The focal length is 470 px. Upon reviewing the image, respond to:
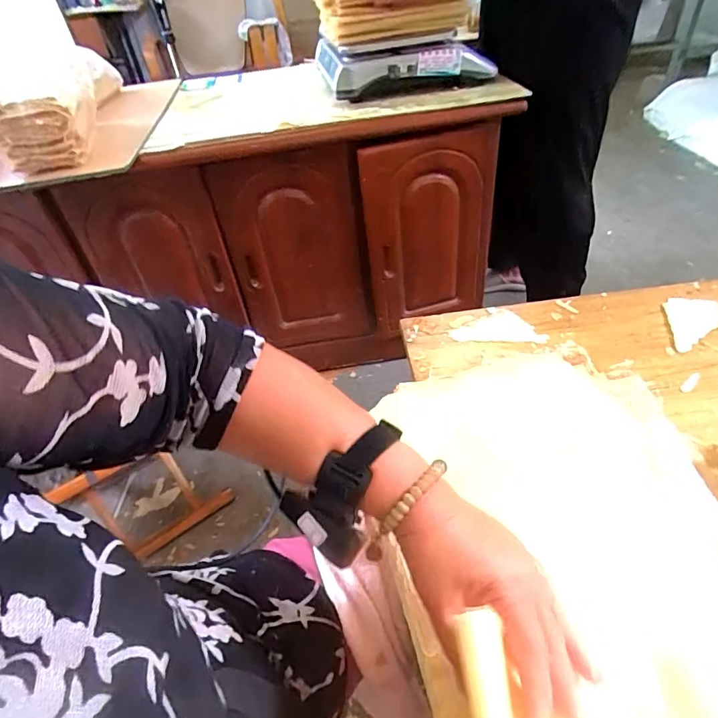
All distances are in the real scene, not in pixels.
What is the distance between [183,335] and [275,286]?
2.894 feet

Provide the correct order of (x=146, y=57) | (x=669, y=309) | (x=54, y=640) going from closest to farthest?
(x=54, y=640) → (x=669, y=309) → (x=146, y=57)

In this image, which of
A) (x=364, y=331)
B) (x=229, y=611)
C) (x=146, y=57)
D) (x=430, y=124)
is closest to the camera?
(x=229, y=611)

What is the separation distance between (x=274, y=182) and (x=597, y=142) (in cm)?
79.7

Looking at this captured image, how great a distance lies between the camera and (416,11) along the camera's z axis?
2.664ft

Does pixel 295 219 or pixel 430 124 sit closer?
pixel 430 124

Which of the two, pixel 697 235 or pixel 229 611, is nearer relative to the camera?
pixel 229 611

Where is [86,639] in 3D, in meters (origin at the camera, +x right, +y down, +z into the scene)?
(-0.109, 0.112, 0.186)

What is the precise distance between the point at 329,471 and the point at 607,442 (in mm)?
307

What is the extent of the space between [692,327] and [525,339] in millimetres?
238

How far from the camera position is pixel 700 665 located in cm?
34.6

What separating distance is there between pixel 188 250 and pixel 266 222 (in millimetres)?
192

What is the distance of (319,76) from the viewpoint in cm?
121.2

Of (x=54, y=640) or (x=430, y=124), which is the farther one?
(x=430, y=124)

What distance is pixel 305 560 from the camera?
1.531 feet

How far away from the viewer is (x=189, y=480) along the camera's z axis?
1083 millimetres

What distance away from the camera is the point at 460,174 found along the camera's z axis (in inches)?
42.04

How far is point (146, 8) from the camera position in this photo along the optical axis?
2.088 metres

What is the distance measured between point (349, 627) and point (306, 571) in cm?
6.4

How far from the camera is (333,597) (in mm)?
441

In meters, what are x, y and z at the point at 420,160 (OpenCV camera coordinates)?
(0.132, -0.427, 1.003)

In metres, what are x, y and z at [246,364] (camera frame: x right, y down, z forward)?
(-0.083, 0.004, 0.342)

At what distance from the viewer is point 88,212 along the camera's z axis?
39.33 inches
